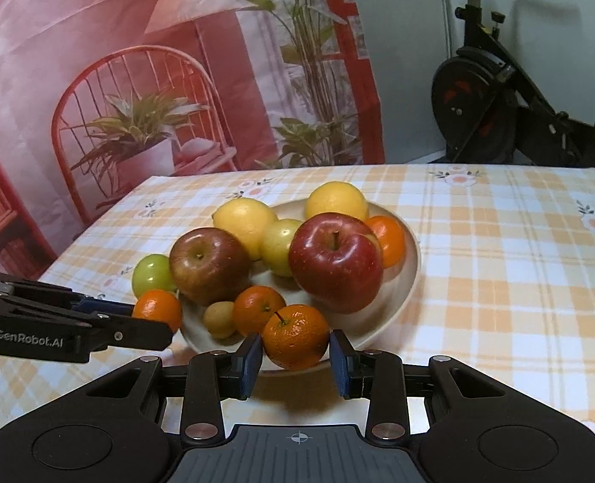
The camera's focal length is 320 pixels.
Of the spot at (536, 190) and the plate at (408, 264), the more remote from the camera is the spot at (536, 190).
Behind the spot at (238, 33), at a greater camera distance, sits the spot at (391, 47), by 19.0 inches.
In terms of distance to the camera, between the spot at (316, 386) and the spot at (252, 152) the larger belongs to the spot at (252, 152).
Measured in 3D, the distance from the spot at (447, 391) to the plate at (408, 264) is 6.3 inches.
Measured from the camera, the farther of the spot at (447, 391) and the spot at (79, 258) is the spot at (79, 258).
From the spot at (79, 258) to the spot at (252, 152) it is 20.3 inches.
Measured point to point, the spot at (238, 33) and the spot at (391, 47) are 31.2 inches apart.
